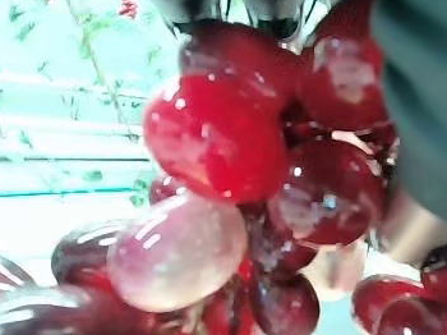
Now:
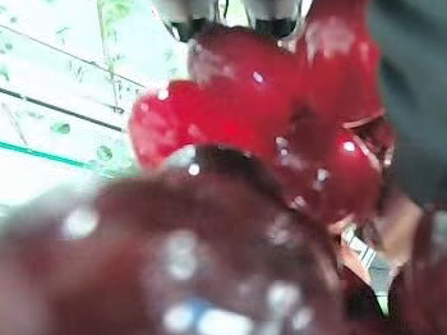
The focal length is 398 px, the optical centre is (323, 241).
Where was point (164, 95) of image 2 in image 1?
moved
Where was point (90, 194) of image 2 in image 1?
moved
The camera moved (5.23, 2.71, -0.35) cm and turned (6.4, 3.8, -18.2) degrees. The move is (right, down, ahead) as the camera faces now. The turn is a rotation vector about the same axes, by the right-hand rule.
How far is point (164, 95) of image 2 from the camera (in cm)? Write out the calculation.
Match in image 1: it moved, so can't triangulate
Depth ≈ 8.8 cm
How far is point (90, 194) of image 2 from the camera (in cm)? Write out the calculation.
Match in image 1: it moved, so can't triangulate
Depth ≈ 6.5 cm
